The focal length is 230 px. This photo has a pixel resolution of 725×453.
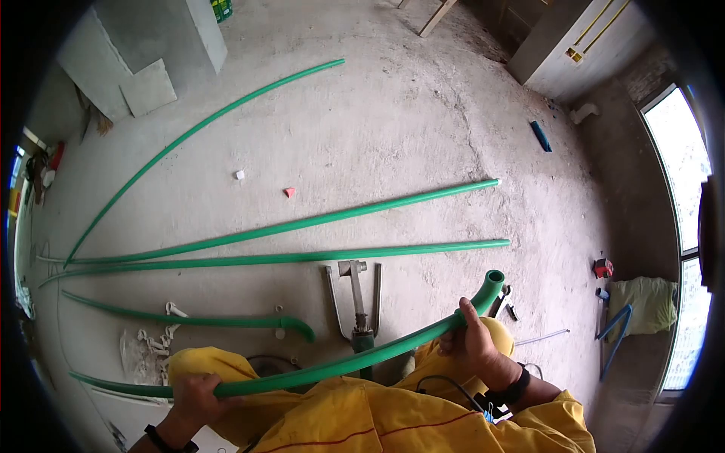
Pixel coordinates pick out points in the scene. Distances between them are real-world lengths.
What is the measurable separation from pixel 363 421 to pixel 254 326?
51.2 centimetres

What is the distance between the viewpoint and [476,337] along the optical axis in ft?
1.00

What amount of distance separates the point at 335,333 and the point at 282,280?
22.4 cm

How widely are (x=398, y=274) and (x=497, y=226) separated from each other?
0.43m

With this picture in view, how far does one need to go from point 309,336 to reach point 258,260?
0.28m

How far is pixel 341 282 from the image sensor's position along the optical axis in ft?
2.24

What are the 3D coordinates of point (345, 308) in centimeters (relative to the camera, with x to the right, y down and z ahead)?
(-4.9, 22.4, 67.0)

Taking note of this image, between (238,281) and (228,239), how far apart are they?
147mm

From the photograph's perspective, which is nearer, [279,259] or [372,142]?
[279,259]

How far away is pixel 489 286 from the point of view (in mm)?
337

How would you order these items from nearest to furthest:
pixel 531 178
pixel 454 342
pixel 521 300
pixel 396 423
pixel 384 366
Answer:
pixel 396 423 < pixel 454 342 < pixel 384 366 < pixel 521 300 < pixel 531 178

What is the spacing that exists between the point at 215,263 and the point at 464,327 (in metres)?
0.71

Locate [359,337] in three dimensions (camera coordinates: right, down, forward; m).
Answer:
(-0.007, 0.247, 0.516)

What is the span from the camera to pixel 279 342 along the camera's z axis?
1.993 feet

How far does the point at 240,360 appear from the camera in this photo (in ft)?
1.21

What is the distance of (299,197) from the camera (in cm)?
71.2

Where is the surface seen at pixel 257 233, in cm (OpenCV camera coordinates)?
(-33.1, -0.2, 68.7)

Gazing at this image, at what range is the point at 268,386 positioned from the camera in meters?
0.28

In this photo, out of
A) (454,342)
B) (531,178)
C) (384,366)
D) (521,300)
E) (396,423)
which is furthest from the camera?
(531,178)

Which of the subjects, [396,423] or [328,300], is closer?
[396,423]

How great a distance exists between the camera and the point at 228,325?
61.0 centimetres

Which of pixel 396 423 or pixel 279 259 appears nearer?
pixel 396 423

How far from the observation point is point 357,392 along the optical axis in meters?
0.27
